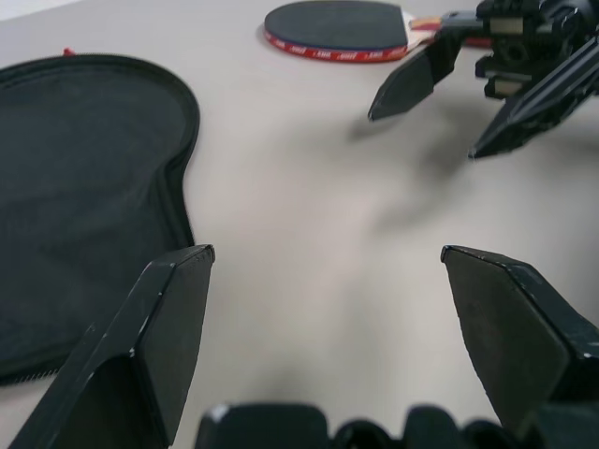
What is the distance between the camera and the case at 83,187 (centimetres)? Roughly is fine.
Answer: 21 cm
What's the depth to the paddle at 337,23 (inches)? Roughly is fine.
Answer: 15 in
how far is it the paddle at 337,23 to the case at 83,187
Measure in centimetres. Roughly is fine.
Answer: 30 cm
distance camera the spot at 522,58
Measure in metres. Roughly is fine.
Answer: 0.20 m
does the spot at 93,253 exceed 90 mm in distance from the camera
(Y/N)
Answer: Y
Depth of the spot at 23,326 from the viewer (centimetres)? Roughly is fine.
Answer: 15 cm
